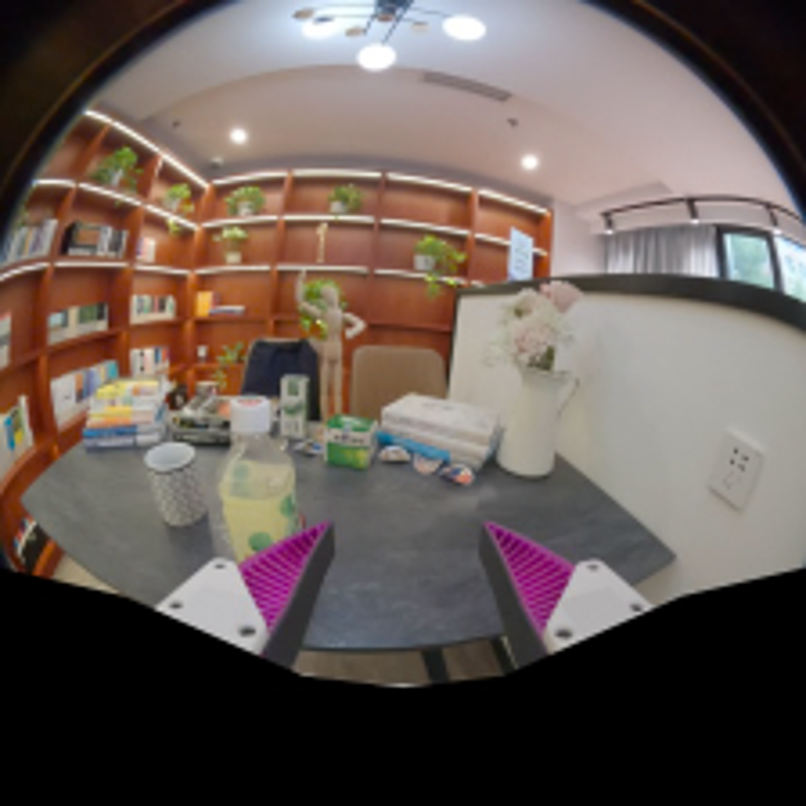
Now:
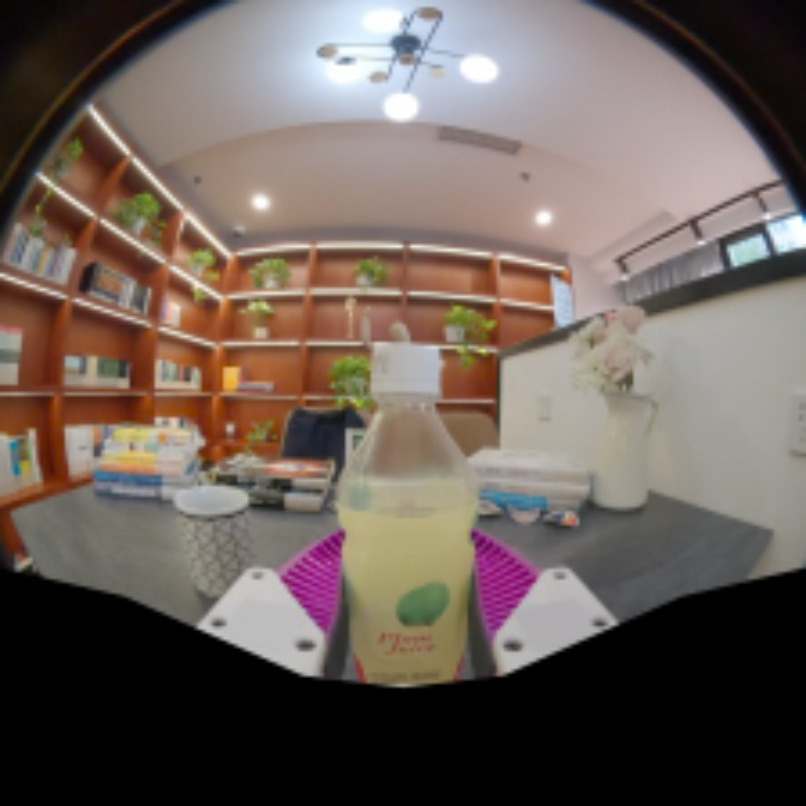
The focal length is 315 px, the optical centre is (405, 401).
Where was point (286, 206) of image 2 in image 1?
[262, 139]
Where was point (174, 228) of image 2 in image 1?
[151, 170]
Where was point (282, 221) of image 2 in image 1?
[259, 152]
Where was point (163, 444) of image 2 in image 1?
[137, 396]
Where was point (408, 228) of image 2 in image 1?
[387, 158]
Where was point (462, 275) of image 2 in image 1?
[439, 205]
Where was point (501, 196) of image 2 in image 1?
[486, 137]
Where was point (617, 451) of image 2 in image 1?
[521, 421]
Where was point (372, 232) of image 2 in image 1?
[350, 160]
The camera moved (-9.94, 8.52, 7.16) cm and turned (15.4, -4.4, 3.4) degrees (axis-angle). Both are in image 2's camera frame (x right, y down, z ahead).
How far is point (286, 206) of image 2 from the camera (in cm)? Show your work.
Match in image 1: (262, 139)
Lens distortion: too large to triangulate
Estimated depth ~ 201.4 cm
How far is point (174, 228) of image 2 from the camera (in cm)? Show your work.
Match in image 1: (151, 170)
Lens distortion: too large to triangulate
Estimated depth ~ 145.4 cm
